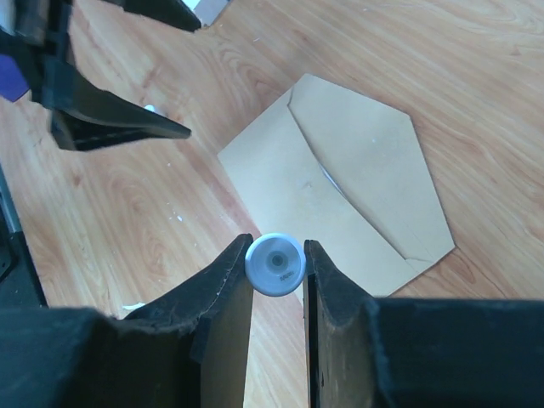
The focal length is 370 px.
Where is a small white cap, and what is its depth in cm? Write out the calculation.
Pixel: (275, 254)
Edge pixels: (275, 233), (275, 296)
Apparent span = 296 - 233 = 63 px
Actual span ≈ 2.1 cm
Depth = focal length * actual span / apparent span = 370 * 2.1 / 63 = 12.3 cm
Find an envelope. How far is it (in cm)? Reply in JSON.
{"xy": [323, 161], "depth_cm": 33.9}
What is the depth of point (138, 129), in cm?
24.4
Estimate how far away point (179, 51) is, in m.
0.468
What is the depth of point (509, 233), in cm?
26.1
